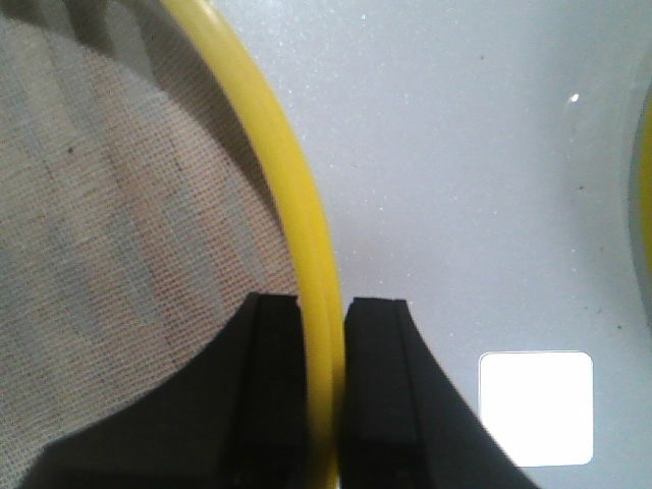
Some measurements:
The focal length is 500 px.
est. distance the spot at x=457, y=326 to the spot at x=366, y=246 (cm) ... 3.9
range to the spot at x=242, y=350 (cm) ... 8.8
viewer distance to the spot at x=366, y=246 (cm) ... 16.2
